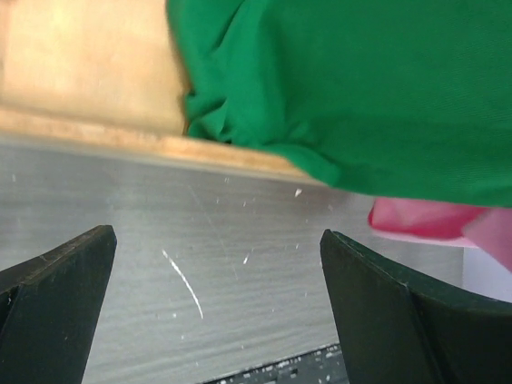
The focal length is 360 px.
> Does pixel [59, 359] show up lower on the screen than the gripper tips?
yes
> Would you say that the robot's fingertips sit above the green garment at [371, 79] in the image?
no
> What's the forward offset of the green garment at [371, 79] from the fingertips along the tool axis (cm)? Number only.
15.3
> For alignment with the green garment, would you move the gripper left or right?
right
